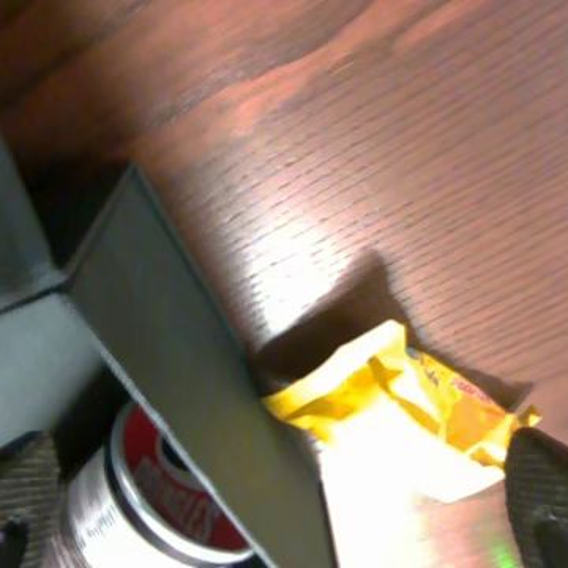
Q: If each half of the frame held a separate inventory, which half's inventory, right or left, would contain the yellow snack packet at (381, 387)?
A: right
Q: If the camera were pointing due north, would the yellow snack packet at (381, 387) be east or west of the can at (145, 519)?
A: east
